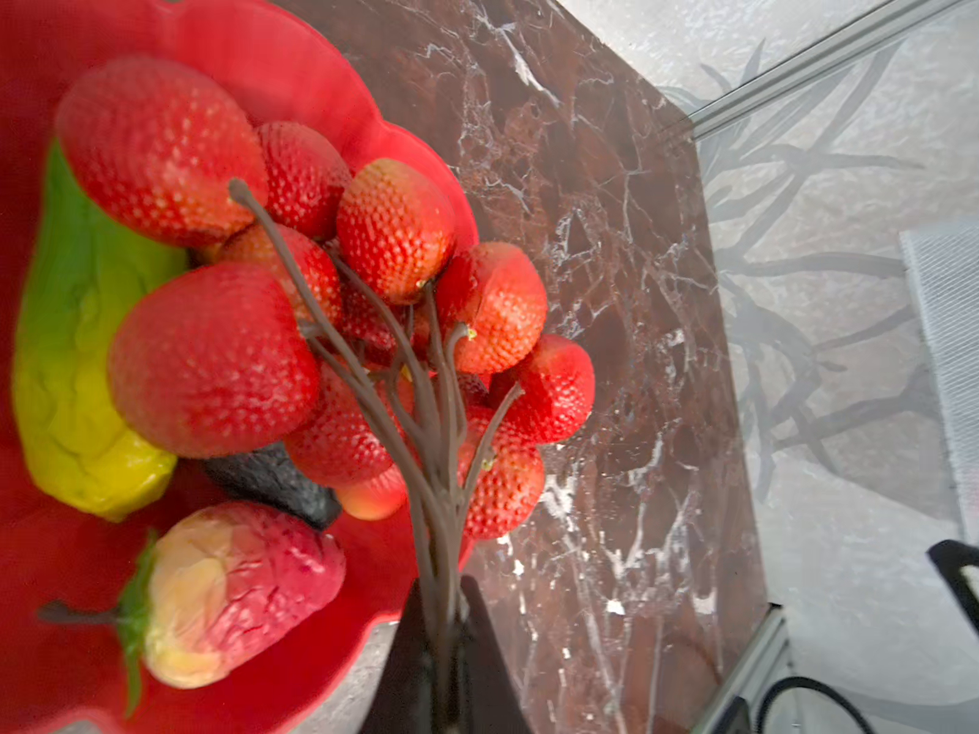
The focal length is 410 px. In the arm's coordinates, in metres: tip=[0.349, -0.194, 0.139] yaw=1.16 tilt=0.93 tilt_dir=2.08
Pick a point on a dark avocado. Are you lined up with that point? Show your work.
Dark avocado: pixel (275, 480)
Where the gripper would land if it went straight down: (315, 553)
Error right in the picture ≈ -0.011 m
Error up in the picture ≈ 0.023 m
Picture right, in the arm's axes = (cos(yaw), sin(yaw)) = (cos(1.16), sin(1.16)) = (0.399, 0.917)
Picture up, in the arm's axes = (-sin(yaw), cos(yaw)) = (-0.917, 0.399)
Move = error right * picture right + error up * picture up = -0.011 * (0.399, 0.917) + 0.023 * (-0.917, 0.399) = (-0.025, -0.001) m
Target = tip + move = (0.349, -0.194) + (-0.025, -0.001) = (0.324, -0.195) m
Distance to move = sqrt((-0.025)^2 + (-0.001)^2) = 0.025 m
Lined up (within 0.02 m)? 0.025 >= 0.02, so no
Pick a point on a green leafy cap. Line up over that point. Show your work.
Green leafy cap: pixel (136, 602)
Where the gripper would land if it went straight down: (315, 553)
Error right in the picture ≈ -0.051 m
Error up in the picture ≈ -0.008 m
Picture right, in the arm's axes = (cos(yaw), sin(yaw)) = (cos(1.16), sin(1.16)) = (0.399, 0.917)
Picture up, in the arm's axes = (-sin(yaw), cos(yaw)) = (-0.917, 0.399)
Move = error right * picture right + error up * picture up = -0.051 * (0.399, 0.917) + (-0.008) * (-0.917, 0.399) = (-0.013, -0.050) m
Target = tip + move = (0.349, -0.194) + (-0.013, -0.050) = (0.336, -0.244) m
Distance to move = sqrt((-0.013)^2 + (-0.050)^2) = 0.052 m
Lined up before moving (within 0.02 m)? 0.052 >= 0.02, so no
